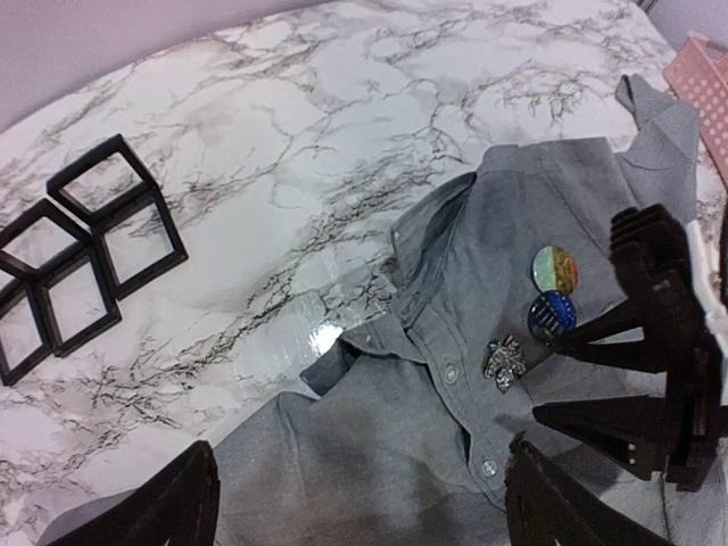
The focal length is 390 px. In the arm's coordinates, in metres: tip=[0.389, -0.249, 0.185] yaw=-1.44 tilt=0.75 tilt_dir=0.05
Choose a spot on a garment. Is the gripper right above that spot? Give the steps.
Garment: at (393, 460)
Where the gripper would land: (345, 425)
Error right in the image ~ 0.032 m
Error up in the image ~ -0.025 m
Image right, in the arm's axes = (cos(yaw), sin(yaw)) = (cos(-1.44), sin(-1.44)) = (0.130, -0.991)
Image up, in the arm's axes = (-sin(yaw), cos(yaw)) = (0.991, 0.130)
Move = error right * image right + error up * image up = 0.032 * (0.130, -0.991) + (-0.025) * (0.991, 0.130) = (-0.021, -0.035) m
Target = tip + move = (0.389, -0.249) + (-0.021, -0.035) = (0.368, -0.284) m
Distance to move = sqrt((-0.021)**2 + (-0.035)**2) = 0.041 m
Lined up (within 0.02 m)? 0.041 >= 0.02, so no
